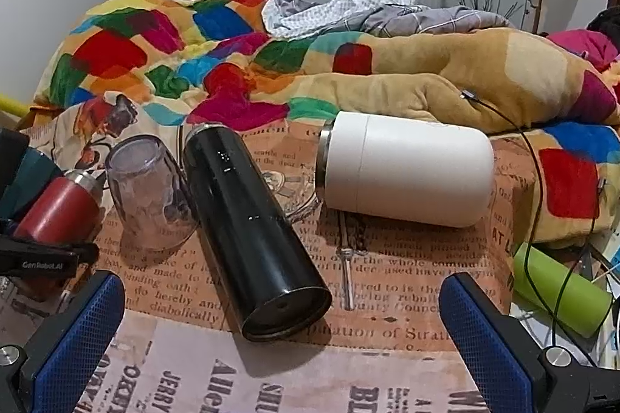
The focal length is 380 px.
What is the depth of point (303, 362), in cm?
23.2
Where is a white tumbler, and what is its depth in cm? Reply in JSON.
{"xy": [399, 168], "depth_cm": 26.7}
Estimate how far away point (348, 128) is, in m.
0.284
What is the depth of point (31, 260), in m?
0.217
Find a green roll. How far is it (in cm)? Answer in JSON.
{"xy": [585, 305], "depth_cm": 32.0}
